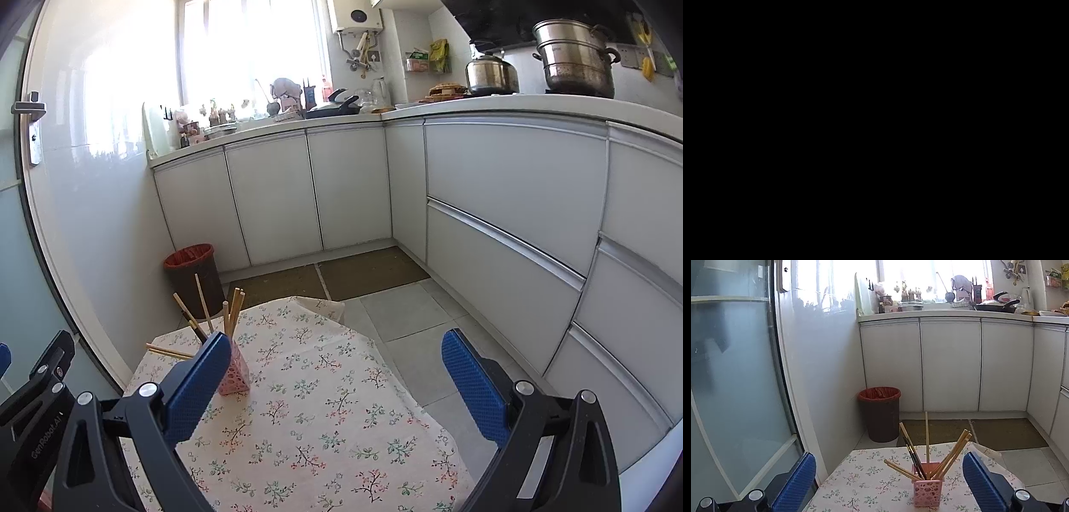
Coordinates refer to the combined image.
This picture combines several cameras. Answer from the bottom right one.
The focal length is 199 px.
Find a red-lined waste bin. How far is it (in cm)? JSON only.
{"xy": [880, 413], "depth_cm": 115.2}
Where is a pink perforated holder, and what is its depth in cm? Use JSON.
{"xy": [926, 494], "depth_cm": 44.3}
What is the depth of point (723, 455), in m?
0.255
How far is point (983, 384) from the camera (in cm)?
124.2
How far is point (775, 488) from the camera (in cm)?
7.1
